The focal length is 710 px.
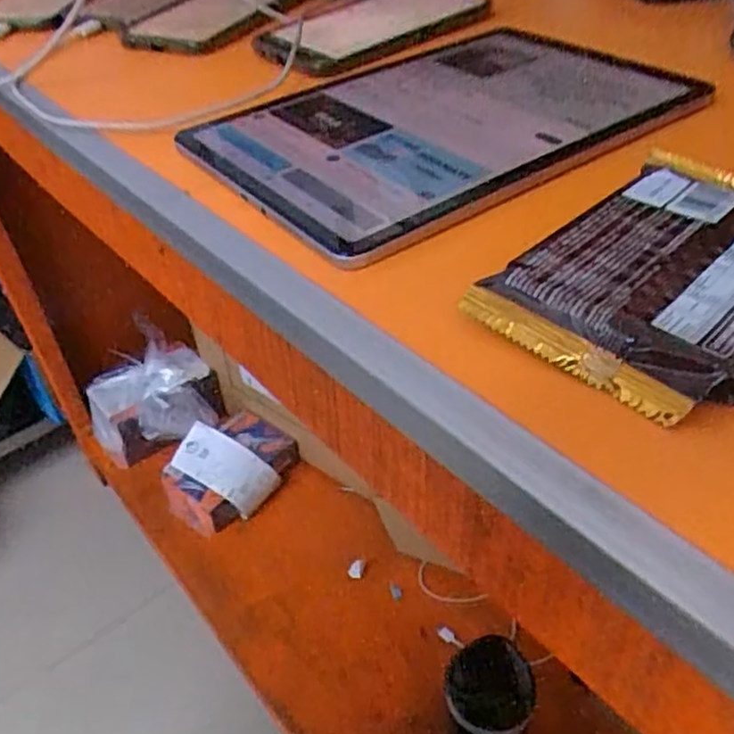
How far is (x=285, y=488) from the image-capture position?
1.09 metres

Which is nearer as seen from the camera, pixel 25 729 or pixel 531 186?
pixel 531 186

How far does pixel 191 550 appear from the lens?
3.457ft

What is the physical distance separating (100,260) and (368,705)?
72.9 cm

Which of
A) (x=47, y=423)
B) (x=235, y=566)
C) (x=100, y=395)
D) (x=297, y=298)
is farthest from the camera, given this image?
(x=47, y=423)

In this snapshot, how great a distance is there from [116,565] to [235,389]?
16.35 inches

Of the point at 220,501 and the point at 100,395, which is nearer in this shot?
the point at 220,501

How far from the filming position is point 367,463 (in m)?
0.28

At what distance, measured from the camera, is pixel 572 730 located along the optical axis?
78.7 cm

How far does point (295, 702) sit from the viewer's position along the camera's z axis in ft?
2.86

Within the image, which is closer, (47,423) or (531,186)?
(531,186)

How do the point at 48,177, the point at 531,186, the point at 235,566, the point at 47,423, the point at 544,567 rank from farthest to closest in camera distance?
1. the point at 47,423
2. the point at 235,566
3. the point at 48,177
4. the point at 531,186
5. the point at 544,567

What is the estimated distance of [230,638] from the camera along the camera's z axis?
925 mm

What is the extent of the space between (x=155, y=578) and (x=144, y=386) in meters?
0.37

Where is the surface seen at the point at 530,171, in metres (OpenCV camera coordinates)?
(0.075, -0.089, 0.324)

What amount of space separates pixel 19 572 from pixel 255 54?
1058mm

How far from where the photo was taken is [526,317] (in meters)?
0.24

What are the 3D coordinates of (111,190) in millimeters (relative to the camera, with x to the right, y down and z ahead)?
(-134, -93, 373)

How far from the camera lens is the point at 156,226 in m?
0.34

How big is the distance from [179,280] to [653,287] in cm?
22.8

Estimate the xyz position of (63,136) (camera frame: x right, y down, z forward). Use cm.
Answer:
(-17.1, -13.0, 40.2)

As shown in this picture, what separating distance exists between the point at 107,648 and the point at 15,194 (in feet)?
2.48

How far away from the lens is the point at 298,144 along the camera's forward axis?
355mm
